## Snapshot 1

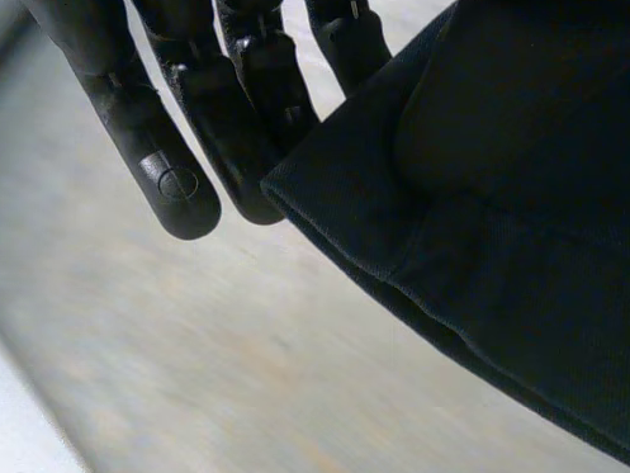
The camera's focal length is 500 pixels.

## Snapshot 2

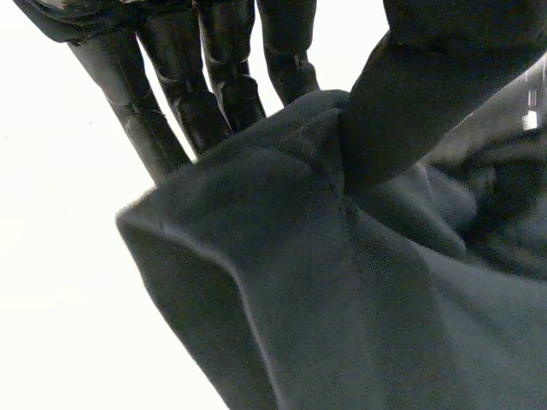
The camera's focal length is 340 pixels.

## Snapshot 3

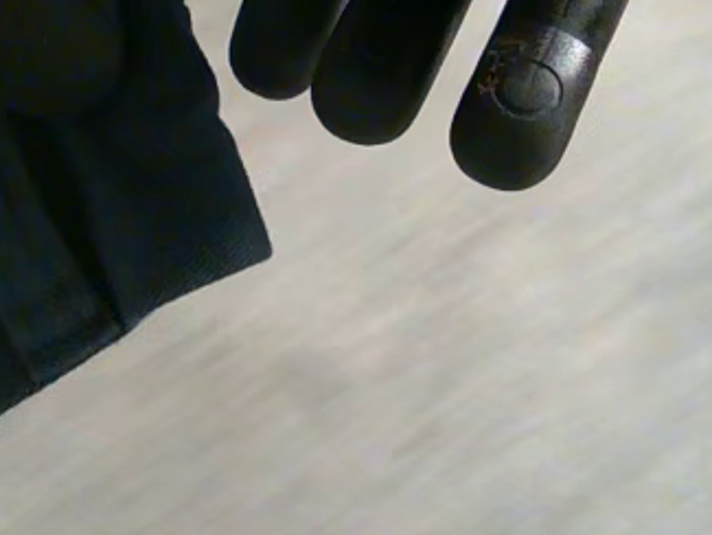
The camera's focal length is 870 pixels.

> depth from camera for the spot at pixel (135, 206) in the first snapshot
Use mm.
It's 759 mm away.
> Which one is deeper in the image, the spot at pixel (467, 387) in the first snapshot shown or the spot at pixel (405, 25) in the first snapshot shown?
Probably the spot at pixel (405, 25) in the first snapshot shown.
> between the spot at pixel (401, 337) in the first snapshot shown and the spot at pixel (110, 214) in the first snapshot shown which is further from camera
The spot at pixel (110, 214) in the first snapshot shown, I'd say.
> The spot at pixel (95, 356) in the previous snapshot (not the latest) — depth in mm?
Depth: 600 mm.
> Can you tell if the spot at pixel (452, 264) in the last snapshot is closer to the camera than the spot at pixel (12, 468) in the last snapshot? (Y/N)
N
